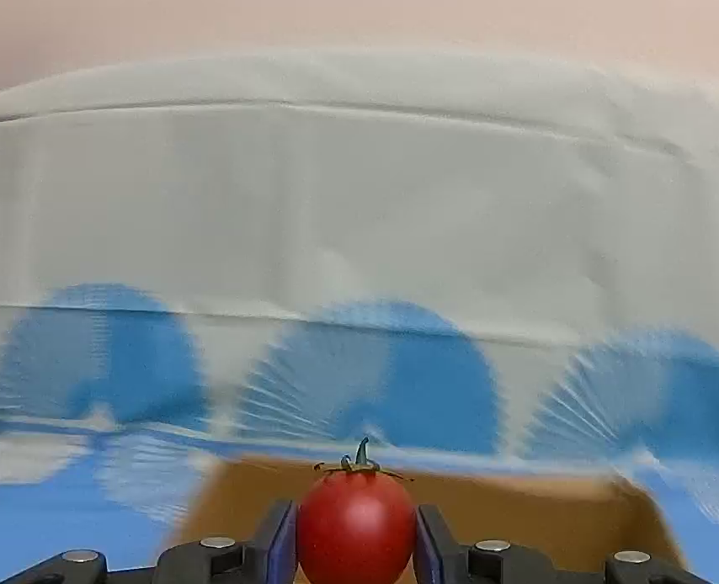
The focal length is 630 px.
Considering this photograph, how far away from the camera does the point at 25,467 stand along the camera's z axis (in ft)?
1.966

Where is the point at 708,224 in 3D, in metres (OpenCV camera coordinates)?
(0.376, -0.083, 0.605)

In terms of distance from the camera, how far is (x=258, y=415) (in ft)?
2.067

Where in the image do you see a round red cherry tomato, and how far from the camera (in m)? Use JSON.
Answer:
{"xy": [356, 538], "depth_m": 0.114}

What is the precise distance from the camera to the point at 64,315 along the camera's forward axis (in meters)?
0.630

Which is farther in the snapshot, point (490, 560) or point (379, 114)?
point (379, 114)

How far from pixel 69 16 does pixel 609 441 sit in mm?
878

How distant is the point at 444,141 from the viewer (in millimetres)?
618

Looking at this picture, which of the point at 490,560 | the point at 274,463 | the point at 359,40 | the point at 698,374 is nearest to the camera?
the point at 490,560

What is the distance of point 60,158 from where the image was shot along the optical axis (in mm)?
634

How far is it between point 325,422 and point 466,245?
0.229 m

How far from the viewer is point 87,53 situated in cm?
76.6

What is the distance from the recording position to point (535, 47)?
73.1cm

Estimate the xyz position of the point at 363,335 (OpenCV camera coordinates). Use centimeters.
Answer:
(0.4, 4.3, 62.1)

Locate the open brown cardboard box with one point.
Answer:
[531,530]

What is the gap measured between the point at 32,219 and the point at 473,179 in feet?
1.565

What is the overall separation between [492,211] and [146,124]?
1.223 feet

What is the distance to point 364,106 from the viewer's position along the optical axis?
621 millimetres

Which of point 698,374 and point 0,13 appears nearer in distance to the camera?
point 698,374
